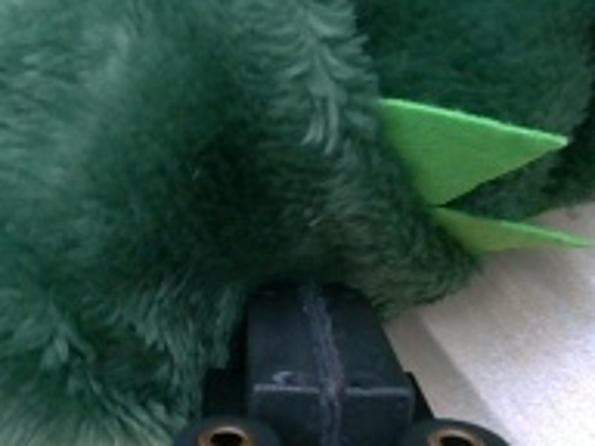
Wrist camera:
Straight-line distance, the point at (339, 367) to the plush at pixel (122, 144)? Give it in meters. 0.037 metres
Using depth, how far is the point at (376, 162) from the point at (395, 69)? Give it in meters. 0.010 metres
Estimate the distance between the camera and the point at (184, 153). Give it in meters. 0.085 metres
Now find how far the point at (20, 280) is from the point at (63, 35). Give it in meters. 0.030 metres
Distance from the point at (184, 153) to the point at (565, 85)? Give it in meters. 0.053 metres
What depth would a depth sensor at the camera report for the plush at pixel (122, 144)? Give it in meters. 0.081 metres
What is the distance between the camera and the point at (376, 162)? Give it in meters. 0.078 metres
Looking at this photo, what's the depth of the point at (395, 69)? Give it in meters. 0.078 metres
